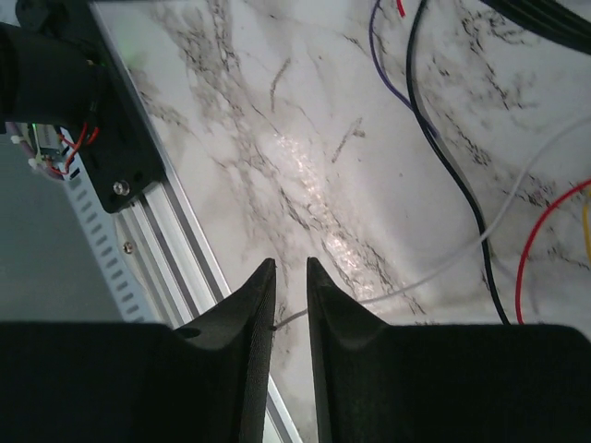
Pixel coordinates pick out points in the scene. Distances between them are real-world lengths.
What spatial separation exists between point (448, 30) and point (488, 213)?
3.51 inches

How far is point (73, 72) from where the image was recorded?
24.5cm

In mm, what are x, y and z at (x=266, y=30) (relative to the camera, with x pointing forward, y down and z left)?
(210, -112, 18)

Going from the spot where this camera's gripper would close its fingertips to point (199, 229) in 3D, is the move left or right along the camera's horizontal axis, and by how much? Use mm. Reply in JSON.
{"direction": "left", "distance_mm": 64}

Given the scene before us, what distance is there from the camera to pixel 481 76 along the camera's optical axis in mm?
167

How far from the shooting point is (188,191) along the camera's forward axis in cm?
25.5

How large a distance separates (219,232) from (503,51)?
190 mm

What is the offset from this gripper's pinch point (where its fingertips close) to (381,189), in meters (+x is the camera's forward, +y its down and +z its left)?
(0.047, -0.036, -0.051)

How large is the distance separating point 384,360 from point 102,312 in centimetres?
34.3

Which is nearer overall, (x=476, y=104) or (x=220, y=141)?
(x=476, y=104)

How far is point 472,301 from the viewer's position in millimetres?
184

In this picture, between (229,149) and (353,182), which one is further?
(229,149)

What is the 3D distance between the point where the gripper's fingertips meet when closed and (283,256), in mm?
81

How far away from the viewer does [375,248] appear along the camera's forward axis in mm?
202

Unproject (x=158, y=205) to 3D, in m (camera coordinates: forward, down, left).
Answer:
(0.272, -0.014, 0.104)

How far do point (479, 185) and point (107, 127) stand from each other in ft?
0.829

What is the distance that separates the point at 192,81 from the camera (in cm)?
23.9

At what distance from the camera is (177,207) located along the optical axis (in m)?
0.263

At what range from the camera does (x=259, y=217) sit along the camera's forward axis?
0.762ft

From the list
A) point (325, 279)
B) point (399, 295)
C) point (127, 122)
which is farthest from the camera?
point (127, 122)

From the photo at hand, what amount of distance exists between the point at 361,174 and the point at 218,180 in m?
0.098

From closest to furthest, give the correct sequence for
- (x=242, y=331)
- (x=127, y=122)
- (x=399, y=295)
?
(x=242, y=331) < (x=399, y=295) < (x=127, y=122)

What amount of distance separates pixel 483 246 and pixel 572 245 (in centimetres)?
3.6

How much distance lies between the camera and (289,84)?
20.9 cm

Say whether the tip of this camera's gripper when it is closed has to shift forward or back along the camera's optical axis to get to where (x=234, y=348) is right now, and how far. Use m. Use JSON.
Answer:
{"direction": "back", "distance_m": 0.092}

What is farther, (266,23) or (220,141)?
(220,141)

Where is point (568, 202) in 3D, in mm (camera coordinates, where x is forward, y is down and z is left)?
(160, -9, -121)
